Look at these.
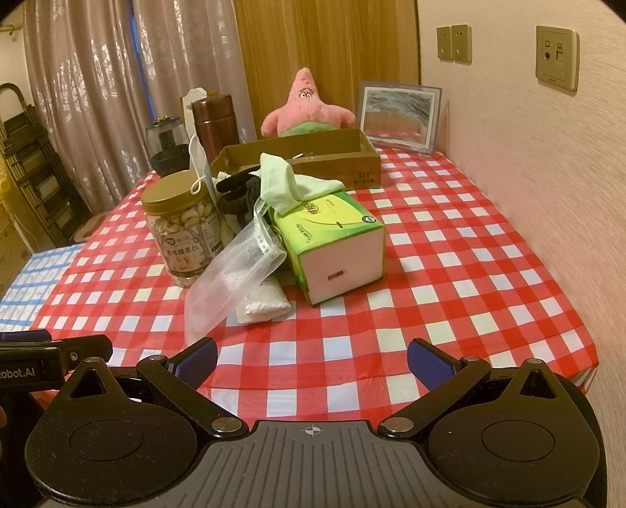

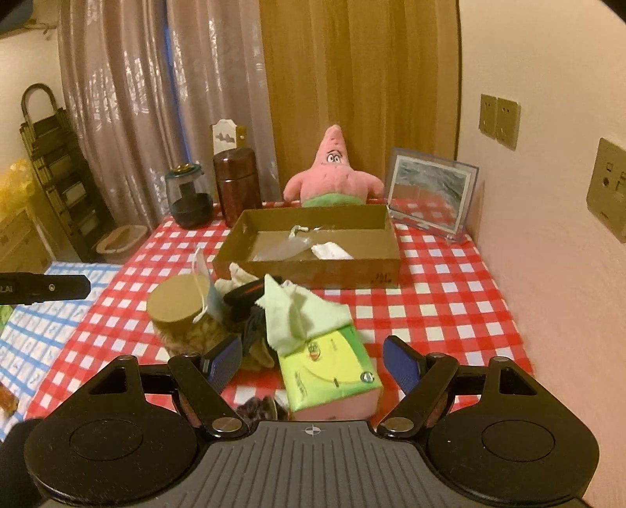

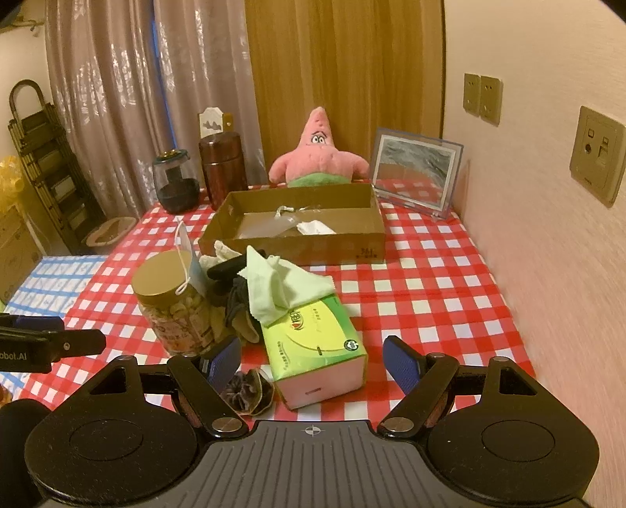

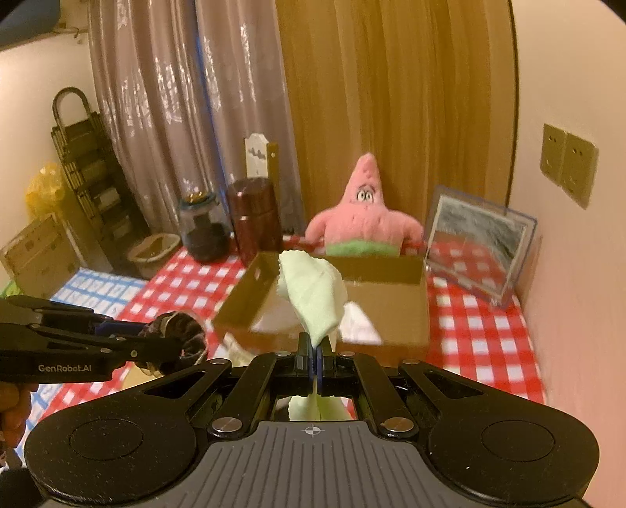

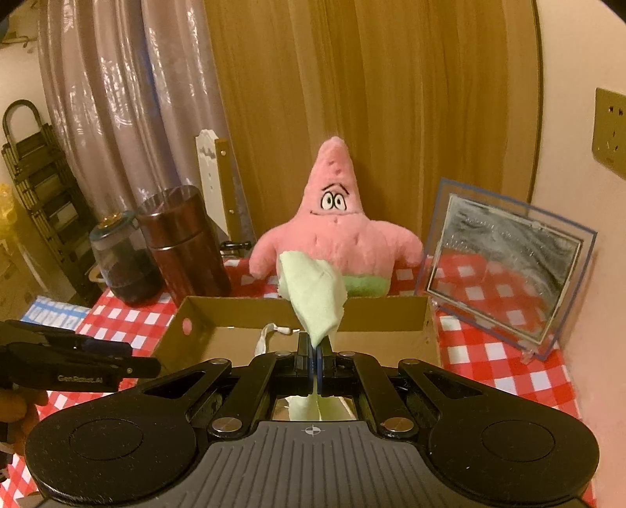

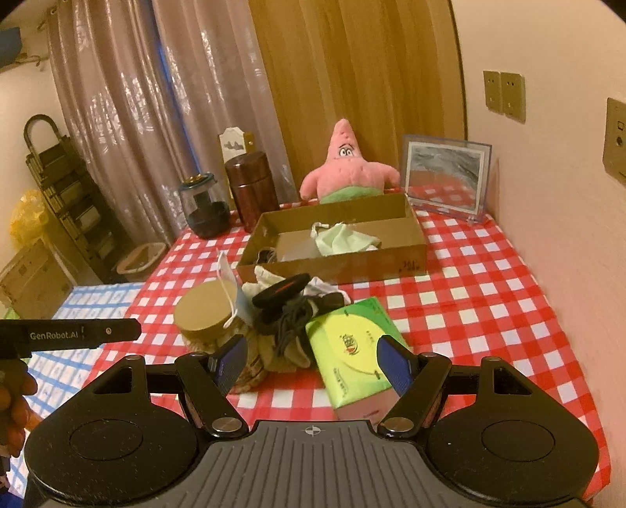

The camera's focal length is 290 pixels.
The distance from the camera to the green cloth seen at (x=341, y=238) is 55.3 centimetres.
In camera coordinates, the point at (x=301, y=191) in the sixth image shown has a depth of 69.6 centimetres.
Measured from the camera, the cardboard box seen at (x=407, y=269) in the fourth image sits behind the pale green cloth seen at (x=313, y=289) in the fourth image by 39.2 centimetres.
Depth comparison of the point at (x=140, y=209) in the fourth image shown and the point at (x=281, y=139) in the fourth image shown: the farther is the point at (x=140, y=209) in the fourth image shown.
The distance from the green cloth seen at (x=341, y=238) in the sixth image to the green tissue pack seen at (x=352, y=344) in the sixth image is 28.4 centimetres.
